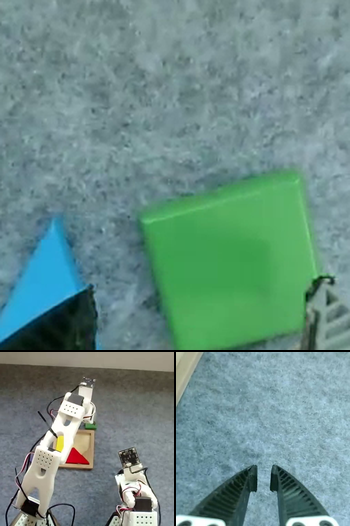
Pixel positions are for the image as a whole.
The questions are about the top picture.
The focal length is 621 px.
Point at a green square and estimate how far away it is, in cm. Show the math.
Pixel: (227, 262)
Edges: (156, 285), (314, 244)
Size in pixels = sqrt((314 - 156)**2 + (285 - 244)**2) = 163 px
Physical size ~ 3.5 cm
Depth = focal length * physical size / size in pixels = 621 * 3.5 / 163 = 13.3 cm
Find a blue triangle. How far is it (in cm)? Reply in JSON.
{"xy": [44, 288], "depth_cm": 13.7}
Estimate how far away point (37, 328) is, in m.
0.115
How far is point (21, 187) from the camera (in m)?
0.141
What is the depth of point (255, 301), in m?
0.136
